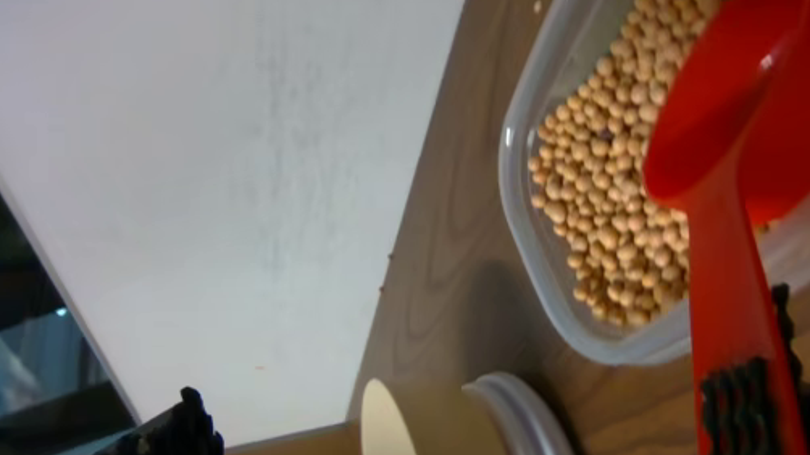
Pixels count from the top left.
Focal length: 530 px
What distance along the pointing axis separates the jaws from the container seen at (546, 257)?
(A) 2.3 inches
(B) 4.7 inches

(B)

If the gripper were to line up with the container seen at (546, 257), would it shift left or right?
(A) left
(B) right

(B)

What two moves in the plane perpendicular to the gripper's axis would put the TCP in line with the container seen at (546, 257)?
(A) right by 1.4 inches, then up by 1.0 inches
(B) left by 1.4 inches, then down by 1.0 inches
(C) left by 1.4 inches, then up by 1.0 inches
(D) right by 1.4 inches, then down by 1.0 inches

(D)

